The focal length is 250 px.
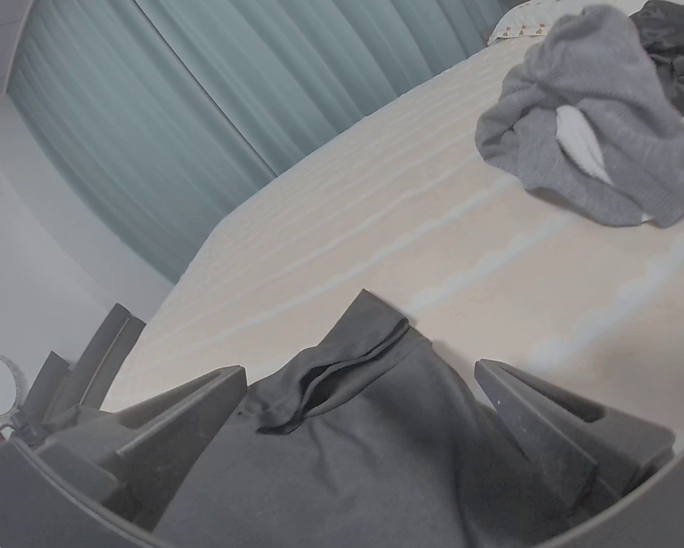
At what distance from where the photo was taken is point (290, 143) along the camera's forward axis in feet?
3.891

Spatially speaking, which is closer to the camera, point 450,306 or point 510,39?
point 450,306

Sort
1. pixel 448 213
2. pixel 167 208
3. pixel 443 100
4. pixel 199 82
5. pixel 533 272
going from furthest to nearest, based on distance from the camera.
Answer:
pixel 167 208 > pixel 199 82 > pixel 443 100 > pixel 448 213 > pixel 533 272

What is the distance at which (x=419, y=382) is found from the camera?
0.410 ft

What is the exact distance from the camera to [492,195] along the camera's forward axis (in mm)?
194

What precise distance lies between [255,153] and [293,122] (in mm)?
283

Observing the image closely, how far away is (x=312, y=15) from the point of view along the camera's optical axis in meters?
0.754

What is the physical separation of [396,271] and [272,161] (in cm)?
128.5

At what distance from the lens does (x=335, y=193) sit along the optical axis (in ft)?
1.443

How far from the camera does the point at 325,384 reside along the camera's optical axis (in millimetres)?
169

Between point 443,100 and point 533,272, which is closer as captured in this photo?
point 533,272

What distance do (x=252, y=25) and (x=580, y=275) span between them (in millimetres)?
1431

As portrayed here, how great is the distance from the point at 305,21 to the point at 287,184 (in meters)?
0.811

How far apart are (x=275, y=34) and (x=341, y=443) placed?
4.572 feet

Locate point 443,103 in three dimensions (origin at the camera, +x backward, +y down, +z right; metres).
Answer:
(-0.437, -0.363, 0.220)

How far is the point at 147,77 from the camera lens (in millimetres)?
917

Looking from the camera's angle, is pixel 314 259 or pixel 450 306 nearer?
pixel 450 306

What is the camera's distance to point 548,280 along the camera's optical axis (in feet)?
0.404

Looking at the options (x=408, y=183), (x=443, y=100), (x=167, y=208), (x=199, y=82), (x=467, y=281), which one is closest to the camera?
(x=467, y=281)

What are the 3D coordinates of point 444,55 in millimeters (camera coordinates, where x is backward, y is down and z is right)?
(-830, -994, 471)

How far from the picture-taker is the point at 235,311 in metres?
0.362

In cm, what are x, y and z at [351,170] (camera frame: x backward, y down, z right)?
(-47.7, -20.8, 1.8)

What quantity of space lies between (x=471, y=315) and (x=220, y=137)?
1.487m
